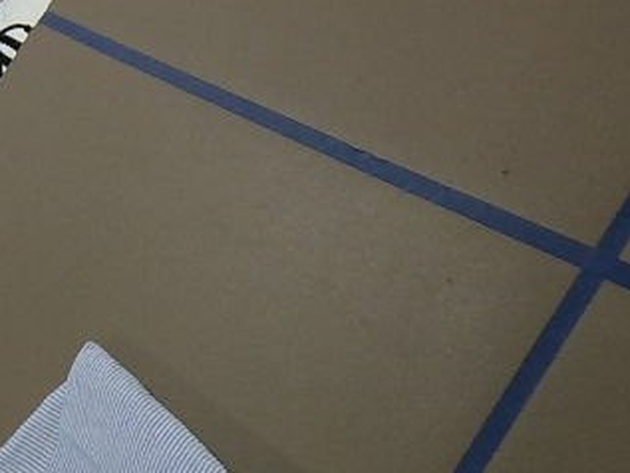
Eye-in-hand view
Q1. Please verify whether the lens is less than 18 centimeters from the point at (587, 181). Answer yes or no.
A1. No.

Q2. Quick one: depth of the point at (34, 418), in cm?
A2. 47 centimeters.

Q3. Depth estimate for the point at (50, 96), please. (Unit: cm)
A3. 57 centimeters.

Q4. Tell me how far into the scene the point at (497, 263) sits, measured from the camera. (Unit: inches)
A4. 16 inches.

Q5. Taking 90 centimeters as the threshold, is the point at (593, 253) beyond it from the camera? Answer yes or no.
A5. No.

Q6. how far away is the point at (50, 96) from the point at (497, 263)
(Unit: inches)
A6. 12 inches.

